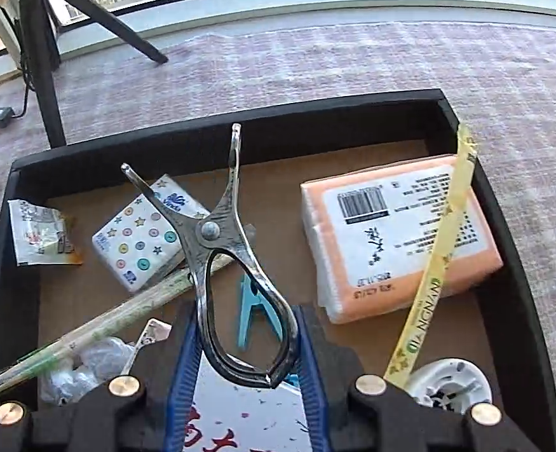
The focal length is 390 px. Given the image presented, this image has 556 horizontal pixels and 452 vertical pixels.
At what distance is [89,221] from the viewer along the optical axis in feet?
0.936

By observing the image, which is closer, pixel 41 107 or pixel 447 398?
pixel 447 398

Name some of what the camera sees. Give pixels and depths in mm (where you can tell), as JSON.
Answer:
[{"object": "metal clip", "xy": [230, 270]}, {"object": "yellow strip", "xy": [434, 270], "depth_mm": 198}, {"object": "spotted tissue pack", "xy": [145, 241], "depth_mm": 243}, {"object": "black tray", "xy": [5, 232], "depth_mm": 234}, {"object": "orange tissue pack", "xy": [399, 238], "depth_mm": 217}, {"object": "teal peg", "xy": [254, 301]}]

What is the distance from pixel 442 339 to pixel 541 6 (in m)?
0.502

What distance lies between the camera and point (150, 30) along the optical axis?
382 mm

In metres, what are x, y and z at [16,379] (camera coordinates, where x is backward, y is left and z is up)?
(-0.190, 0.161, -0.099)

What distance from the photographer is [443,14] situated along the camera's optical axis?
399 millimetres

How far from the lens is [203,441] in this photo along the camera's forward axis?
16.5 cm

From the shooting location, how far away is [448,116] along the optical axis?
0.864 feet

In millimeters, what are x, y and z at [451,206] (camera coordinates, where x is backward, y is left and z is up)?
(-209, -100, 10)

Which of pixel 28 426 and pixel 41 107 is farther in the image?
pixel 41 107

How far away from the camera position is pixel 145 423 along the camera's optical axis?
0.230ft

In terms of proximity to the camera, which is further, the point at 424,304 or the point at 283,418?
the point at 424,304

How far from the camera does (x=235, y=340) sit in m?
0.241

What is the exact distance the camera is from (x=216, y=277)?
26.2 centimetres

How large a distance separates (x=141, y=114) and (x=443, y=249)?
0.281m

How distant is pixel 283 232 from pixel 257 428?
0.143 meters

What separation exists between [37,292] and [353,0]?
436mm
